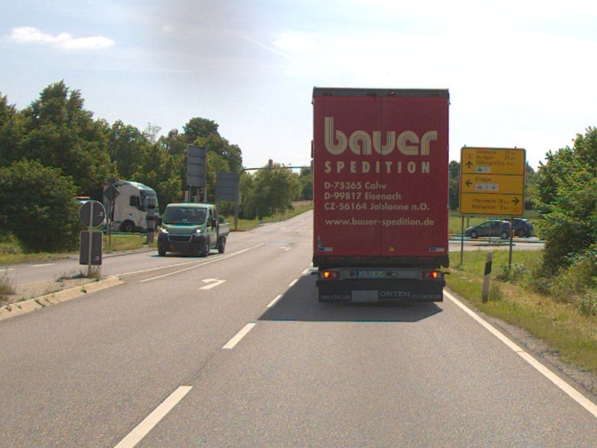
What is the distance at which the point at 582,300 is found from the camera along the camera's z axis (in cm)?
2231

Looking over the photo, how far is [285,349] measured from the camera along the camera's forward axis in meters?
12.5

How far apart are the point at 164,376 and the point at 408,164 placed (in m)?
9.32

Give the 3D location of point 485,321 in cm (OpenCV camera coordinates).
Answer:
(302, 149, 1602)

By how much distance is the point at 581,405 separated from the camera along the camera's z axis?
859cm

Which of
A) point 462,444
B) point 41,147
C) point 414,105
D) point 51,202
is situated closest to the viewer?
point 462,444

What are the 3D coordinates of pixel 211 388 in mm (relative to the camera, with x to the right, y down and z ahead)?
(-786, 1431, 9272)

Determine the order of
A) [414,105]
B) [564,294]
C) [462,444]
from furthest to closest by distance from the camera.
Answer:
[564,294], [414,105], [462,444]

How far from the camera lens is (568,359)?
1148 cm

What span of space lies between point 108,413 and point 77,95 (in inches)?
2539

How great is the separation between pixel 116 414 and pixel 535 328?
8.43 meters

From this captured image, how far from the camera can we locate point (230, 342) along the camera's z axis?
13.0 m

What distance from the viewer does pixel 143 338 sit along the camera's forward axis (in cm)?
1347

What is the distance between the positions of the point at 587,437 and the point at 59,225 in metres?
47.0

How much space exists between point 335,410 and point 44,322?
789cm

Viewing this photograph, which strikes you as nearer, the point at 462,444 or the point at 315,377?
the point at 462,444

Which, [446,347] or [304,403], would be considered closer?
[304,403]

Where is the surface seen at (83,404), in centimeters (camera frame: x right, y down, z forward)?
(-179, 144, 860)

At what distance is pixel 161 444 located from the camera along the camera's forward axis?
7.09 metres

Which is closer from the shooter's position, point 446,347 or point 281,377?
point 281,377

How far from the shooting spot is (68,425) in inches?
304

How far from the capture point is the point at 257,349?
12.3 meters

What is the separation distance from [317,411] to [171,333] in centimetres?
607
